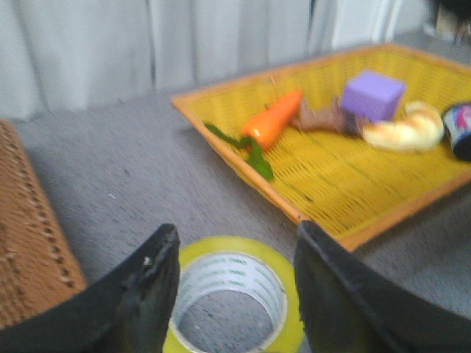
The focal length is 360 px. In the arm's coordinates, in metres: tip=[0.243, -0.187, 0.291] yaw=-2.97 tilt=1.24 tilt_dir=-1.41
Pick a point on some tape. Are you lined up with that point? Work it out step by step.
Tape: pixel (223, 262)
Going straight down, the gripper lands: below the image
Gap right in the image ~ -0.001 m
Gap up in the image ~ 0.111 m
Image right, in the arm's axes = (cos(yaw), sin(yaw)) = (cos(-2.97), sin(-2.97)) = (-0.985, -0.171)
Image up, in the arm's axes = (-sin(yaw), cos(yaw)) = (0.171, -0.985)
Move = gap right * image right + gap up * image up = -0.001 * (-0.985, -0.171) + 0.111 * (0.171, -0.985) = (0.020, -0.109) m
Goal = tip + move = (0.243, -0.187) + (0.020, -0.109) = (0.263, -0.296) m
Length of the move = sqrt(0.020**2 + (-0.109)**2) = 0.111 m
Lined up (within 0.02 m)? 0.111 >= 0.02, so no
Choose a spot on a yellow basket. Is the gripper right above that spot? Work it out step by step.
Yellow basket: pixel (357, 189)
Going straight down, the gripper lands: below the image
Gap right in the image ~ 0.148 m
Gap up in the image ~ 0.228 m
Image right, in the arm's axes = (cos(yaw), sin(yaw)) = (cos(-2.97), sin(-2.97)) = (-0.985, -0.171)
Image up, in the arm's axes = (-sin(yaw), cos(yaw)) = (0.171, -0.985)
Move = gap right * image right + gap up * image up = 0.148 * (-0.985, -0.171) + 0.228 * (0.171, -0.985) = (-0.107, -0.250) m
Goal = tip + move = (0.243, -0.187) + (-0.107, -0.250) = (0.136, -0.437) m
Length of the move = sqrt((-0.107)**2 + (-0.250)**2) = 0.272 m
Lined up (within 0.02 m)? 0.272 >= 0.02, so no
